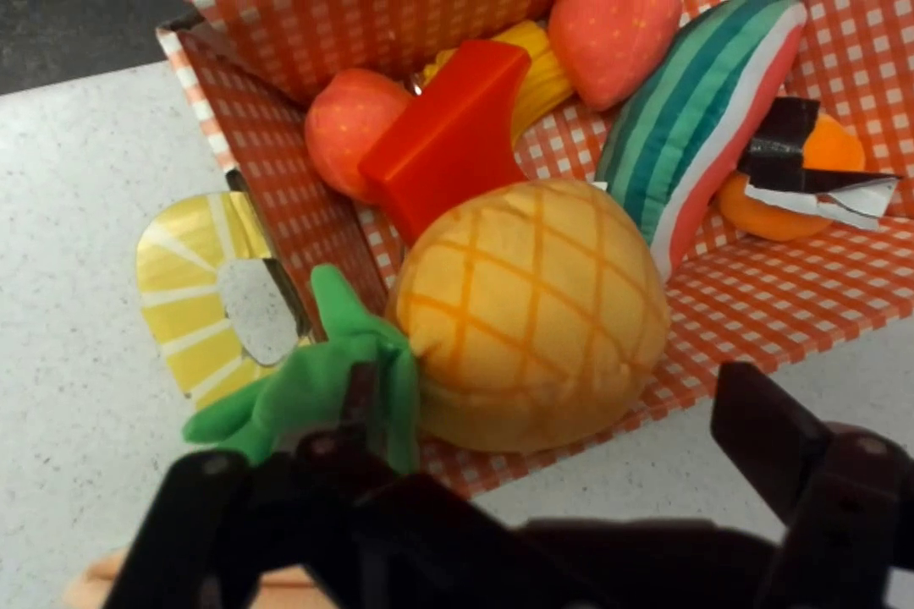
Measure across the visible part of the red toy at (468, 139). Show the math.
Real size ≈ 7.0 cm
Edge pixels: (395, 224), (525, 75)
Size in the image = √((525 - 395)² + (224 - 75)²) = 198 px
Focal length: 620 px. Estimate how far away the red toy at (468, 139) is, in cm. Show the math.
Distance = focal length × real size / size in the image = 620 × 7.0 / 198 = 21.9 cm
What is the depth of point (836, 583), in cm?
7.4
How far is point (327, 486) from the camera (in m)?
0.105
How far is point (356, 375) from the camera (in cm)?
14.4
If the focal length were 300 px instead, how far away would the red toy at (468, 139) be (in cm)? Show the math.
Distance = focal length × real size / size in the image = 300 × 7.0 / 198 = 10.6 cm
